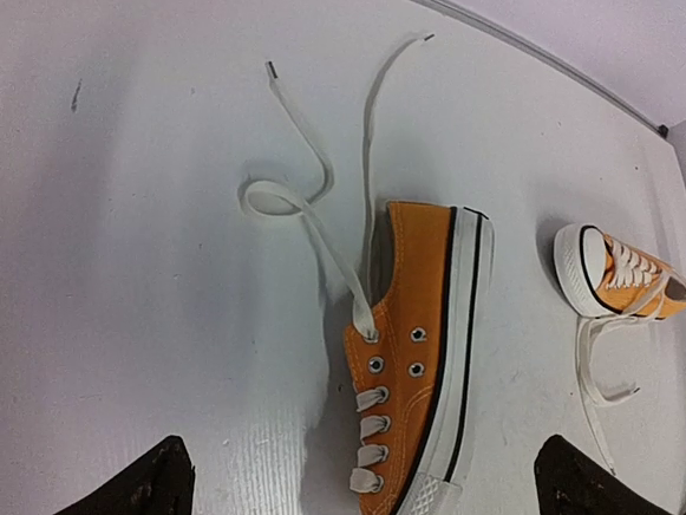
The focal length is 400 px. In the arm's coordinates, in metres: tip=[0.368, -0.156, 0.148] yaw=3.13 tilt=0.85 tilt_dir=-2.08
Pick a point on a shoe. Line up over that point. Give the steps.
Shoe: at (410, 371)
Where the gripper would land: (249, 407)
Error right in the image ≈ 0.072 m
Error up in the image ≈ 0.023 m
Image right, in the arm's axes = (cos(yaw), sin(yaw)) = (cos(3.13), sin(3.13)) = (-1.000, 0.012)
Image up, in the arm's axes = (-sin(yaw), cos(yaw)) = (-0.012, -1.000)
Move = error right × image right + error up × image up = 0.072 × (-1.000, 0.012) + 0.023 × (-0.012, -1.000) = (-0.072, -0.022) m
Target = tip + move = (0.368, -0.156) + (-0.072, -0.022) = (0.296, -0.178) m
Distance to move = √((-0.072)² + (-0.022)²) = 0.075 m
Lined up already (within 0.02 m)? 0.075 ≥ 0.02, so no
